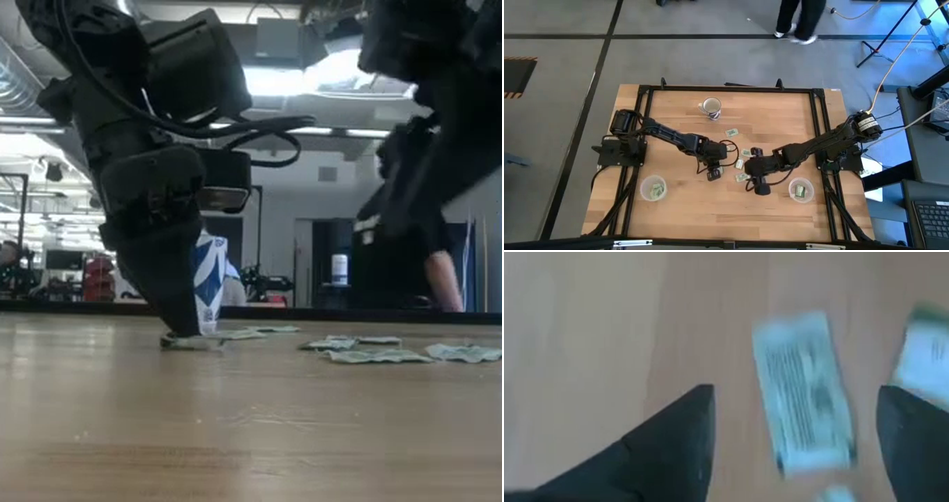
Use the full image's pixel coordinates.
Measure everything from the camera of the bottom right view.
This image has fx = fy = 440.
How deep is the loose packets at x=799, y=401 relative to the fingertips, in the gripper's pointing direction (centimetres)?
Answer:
6.5
